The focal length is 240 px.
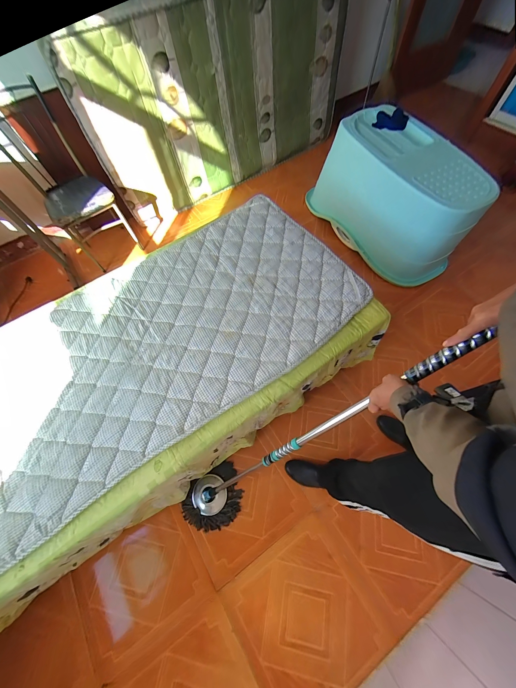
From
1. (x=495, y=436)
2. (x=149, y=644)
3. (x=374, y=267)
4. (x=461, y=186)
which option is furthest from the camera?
(x=374, y=267)

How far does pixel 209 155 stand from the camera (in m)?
1.842

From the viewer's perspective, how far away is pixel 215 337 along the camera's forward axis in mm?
1001

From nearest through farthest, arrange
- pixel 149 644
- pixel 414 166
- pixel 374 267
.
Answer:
pixel 149 644
pixel 414 166
pixel 374 267

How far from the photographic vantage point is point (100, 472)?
0.793m

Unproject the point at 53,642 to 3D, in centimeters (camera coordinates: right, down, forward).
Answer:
(-76.6, 112.0, 90.4)

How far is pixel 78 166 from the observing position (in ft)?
5.163

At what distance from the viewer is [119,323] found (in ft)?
3.459

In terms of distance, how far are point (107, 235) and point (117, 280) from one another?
0.722m

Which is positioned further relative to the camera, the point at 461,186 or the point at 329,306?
the point at 461,186

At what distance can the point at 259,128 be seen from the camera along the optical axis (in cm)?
193.4

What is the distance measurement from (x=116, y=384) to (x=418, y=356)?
1.482m

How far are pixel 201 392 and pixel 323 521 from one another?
0.774 m

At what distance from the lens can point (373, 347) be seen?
1184 millimetres

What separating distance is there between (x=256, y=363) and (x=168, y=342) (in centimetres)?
37.9

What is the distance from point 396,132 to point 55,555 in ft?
8.028

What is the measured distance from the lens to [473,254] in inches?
64.68

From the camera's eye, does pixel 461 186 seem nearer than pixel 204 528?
No

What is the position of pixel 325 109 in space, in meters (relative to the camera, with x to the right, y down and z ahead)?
(0.573, -1.999, 2.058)

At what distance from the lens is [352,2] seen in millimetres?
1633

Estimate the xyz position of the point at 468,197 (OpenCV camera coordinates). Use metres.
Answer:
(0.999, -0.694, 1.144)

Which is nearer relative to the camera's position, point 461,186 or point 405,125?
point 461,186

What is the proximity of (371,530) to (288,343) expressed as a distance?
33.88 inches
